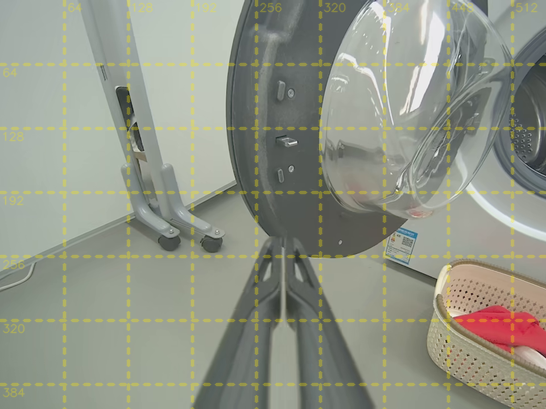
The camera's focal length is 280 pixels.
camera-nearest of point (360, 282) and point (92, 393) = point (92, 393)
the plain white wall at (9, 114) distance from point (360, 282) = 91.3 centimetres
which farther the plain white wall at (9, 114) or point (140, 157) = point (140, 157)
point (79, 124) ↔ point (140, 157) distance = 16.5 centimetres
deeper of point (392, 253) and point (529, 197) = point (392, 253)
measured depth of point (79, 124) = 73.1 centimetres
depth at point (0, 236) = 68.9 centimetres
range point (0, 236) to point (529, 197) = 116.9 centimetres
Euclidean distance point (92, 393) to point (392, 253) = 70.7 centimetres
